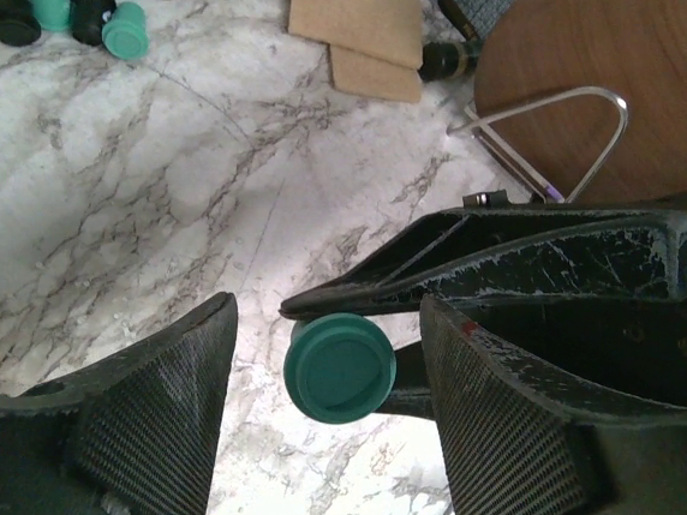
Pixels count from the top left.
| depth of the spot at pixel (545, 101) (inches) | 17.0 |
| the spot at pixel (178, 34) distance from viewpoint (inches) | 16.8 |
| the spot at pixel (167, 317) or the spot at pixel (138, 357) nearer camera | spot at pixel (138, 357) |
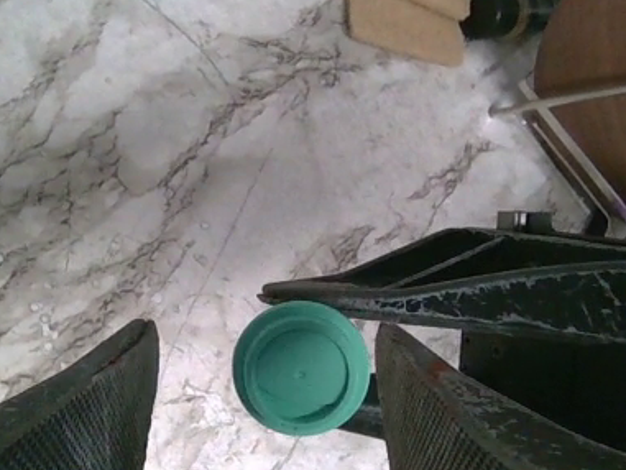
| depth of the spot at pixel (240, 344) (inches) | 6.6 |
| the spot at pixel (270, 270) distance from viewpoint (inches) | 15.8 |
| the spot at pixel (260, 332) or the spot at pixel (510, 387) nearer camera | spot at pixel (260, 332) |
